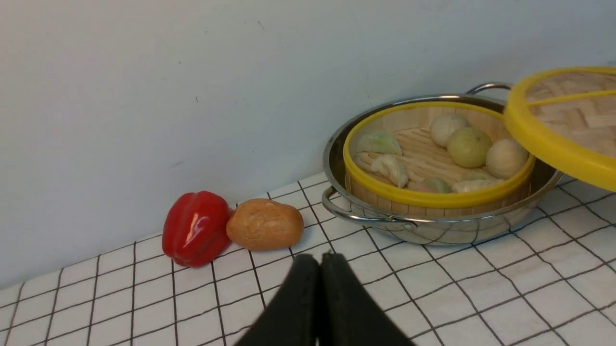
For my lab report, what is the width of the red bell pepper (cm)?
7.6
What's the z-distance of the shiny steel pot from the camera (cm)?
44.9
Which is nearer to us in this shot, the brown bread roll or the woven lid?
woven lid
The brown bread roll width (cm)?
8.8
